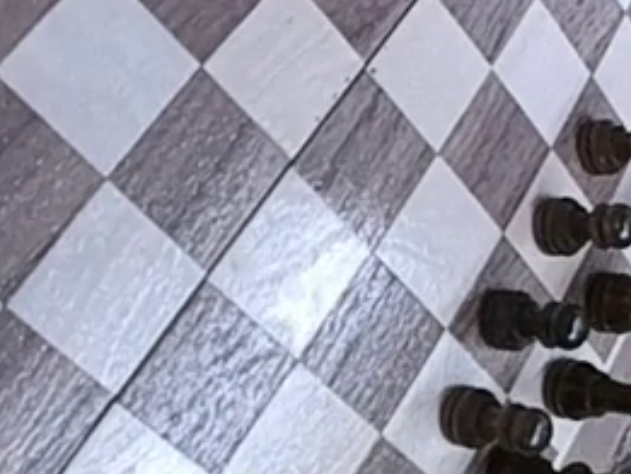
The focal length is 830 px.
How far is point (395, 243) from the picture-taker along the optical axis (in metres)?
0.191

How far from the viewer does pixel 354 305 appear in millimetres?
185

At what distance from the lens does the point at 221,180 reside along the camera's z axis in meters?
0.166

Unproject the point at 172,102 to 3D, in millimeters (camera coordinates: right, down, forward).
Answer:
(-28, -26, 160)

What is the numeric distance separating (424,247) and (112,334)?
0.258 feet

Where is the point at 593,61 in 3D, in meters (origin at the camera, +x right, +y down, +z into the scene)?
(0.082, -0.052, 0.234)

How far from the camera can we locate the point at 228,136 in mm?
167

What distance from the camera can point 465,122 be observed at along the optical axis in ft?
0.669

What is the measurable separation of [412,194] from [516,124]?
4.1cm

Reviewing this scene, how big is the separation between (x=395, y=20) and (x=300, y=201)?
0.051m

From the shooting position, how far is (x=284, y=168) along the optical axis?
0.573ft

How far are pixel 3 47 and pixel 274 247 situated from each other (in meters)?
0.069

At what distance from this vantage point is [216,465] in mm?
166

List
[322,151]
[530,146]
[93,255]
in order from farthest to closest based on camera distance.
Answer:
[530,146] > [322,151] > [93,255]

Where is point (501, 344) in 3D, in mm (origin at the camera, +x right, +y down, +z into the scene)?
(47, 27, 205)

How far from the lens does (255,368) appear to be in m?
0.171

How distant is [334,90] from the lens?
0.182 m

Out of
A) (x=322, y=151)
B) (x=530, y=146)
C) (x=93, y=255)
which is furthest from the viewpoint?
(x=530, y=146)

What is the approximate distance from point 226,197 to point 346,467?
0.068 meters

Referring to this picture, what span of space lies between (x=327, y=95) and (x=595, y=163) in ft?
0.291

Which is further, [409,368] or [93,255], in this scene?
[409,368]

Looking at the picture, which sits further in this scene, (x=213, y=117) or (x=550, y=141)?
(x=550, y=141)

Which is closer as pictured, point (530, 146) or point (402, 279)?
point (402, 279)
